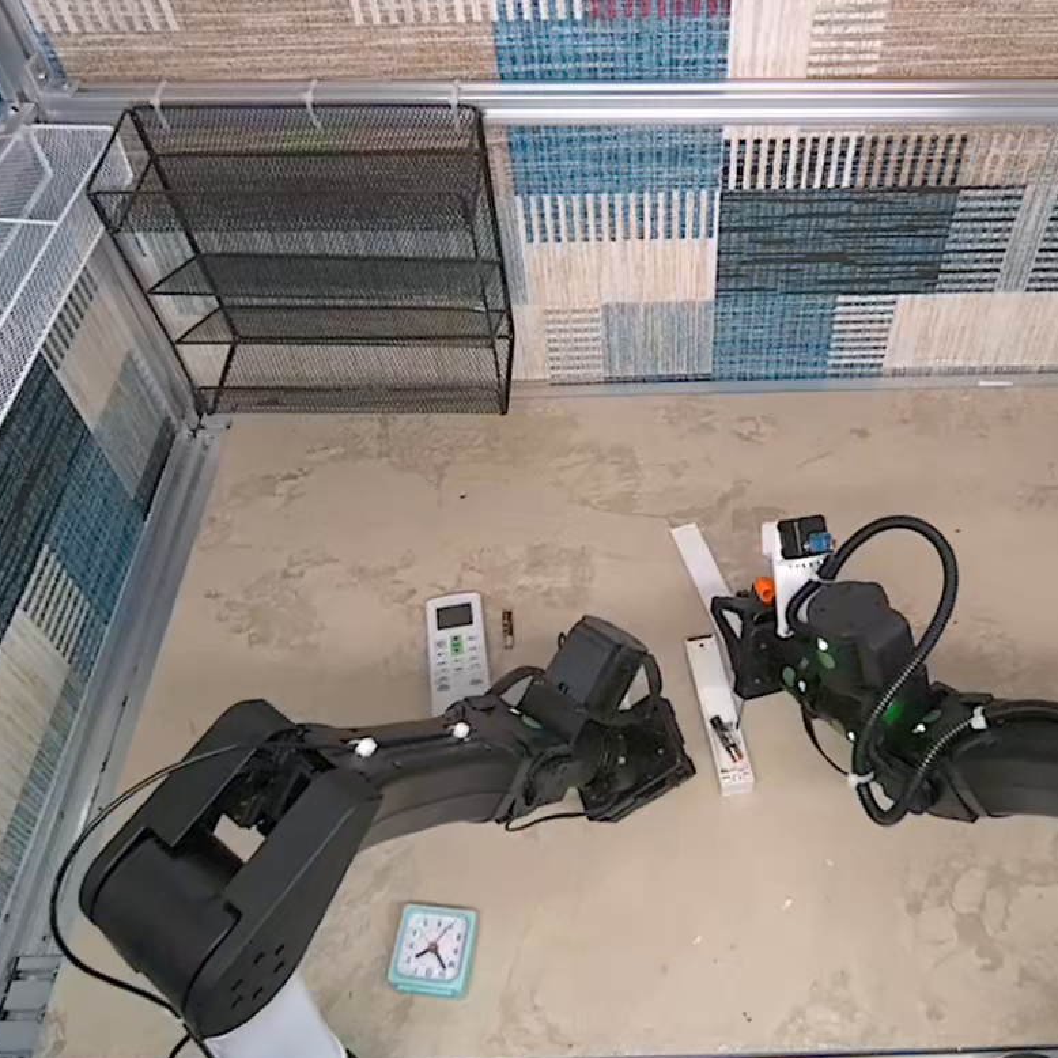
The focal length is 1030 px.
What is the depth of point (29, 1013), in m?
0.820
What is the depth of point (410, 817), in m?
0.574
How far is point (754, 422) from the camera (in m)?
1.208
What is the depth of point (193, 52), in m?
0.939
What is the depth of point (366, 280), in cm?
114.7
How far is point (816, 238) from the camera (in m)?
1.137
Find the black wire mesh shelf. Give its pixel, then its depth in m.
(298, 259), 1.129 m
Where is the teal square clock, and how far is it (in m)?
(433, 944), 0.816 m
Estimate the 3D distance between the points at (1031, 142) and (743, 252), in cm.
31.5
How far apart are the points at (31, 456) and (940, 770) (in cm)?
84.3
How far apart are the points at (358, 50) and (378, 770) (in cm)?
70.0
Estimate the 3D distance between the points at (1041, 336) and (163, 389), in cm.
105.1
